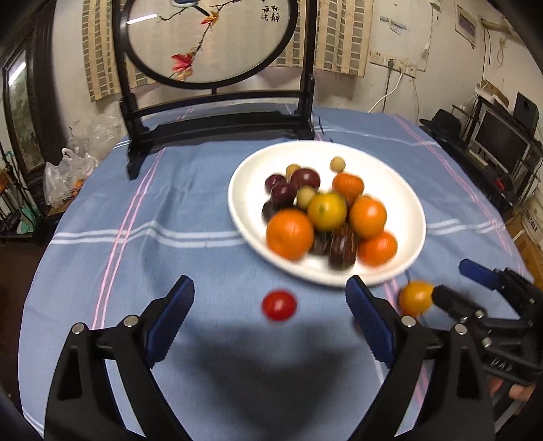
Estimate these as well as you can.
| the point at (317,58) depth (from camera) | 66.5 centimeters |
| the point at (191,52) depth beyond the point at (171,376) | 11.1 centimeters |
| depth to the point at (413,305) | 15.3 centimeters |
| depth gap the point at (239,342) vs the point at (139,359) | 10.8 centimeters |
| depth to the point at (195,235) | 23.3 centimeters |
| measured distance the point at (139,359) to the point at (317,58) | 99.9 centimeters |
